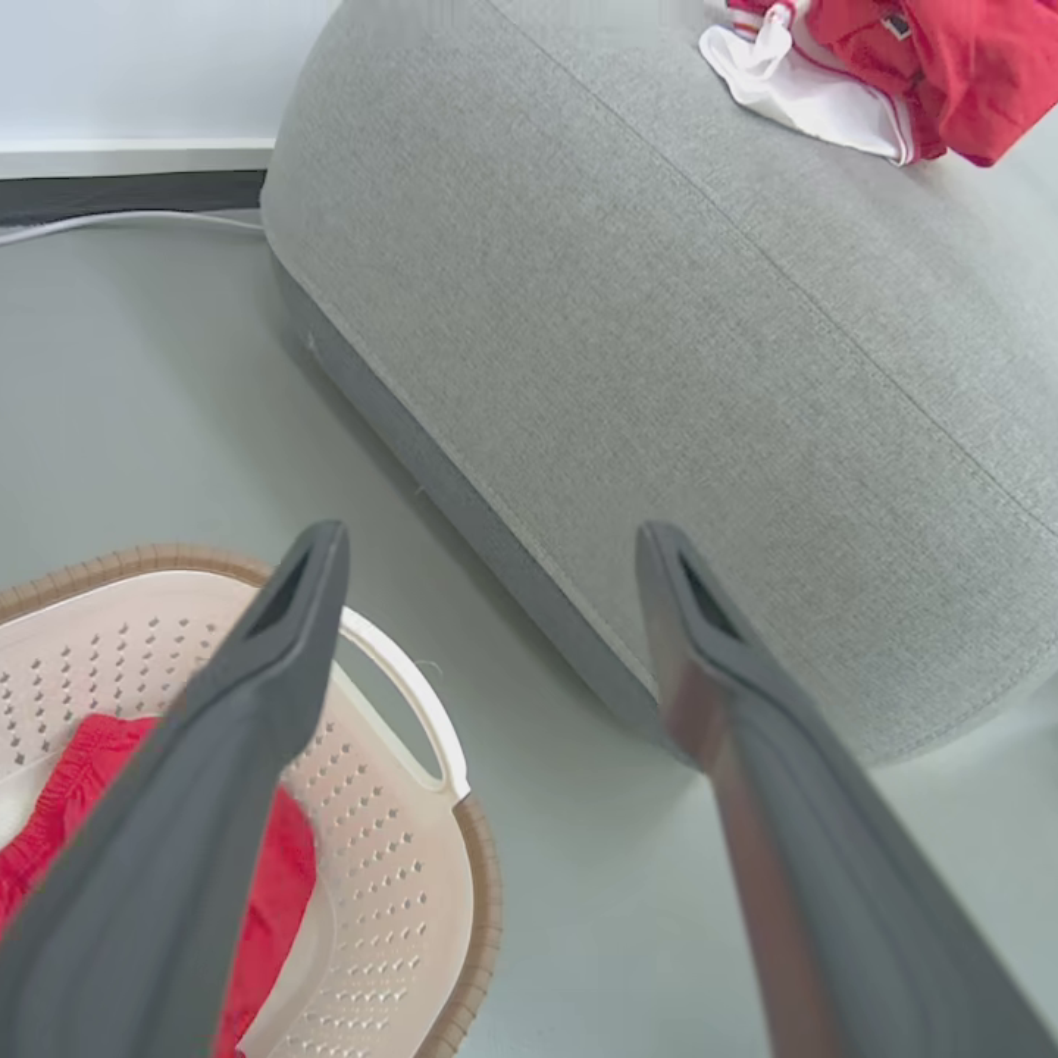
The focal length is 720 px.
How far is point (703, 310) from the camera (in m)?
0.311
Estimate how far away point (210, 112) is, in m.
0.530
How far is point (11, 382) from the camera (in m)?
0.419
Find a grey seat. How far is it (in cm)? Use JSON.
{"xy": [661, 313], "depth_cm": 31.8}
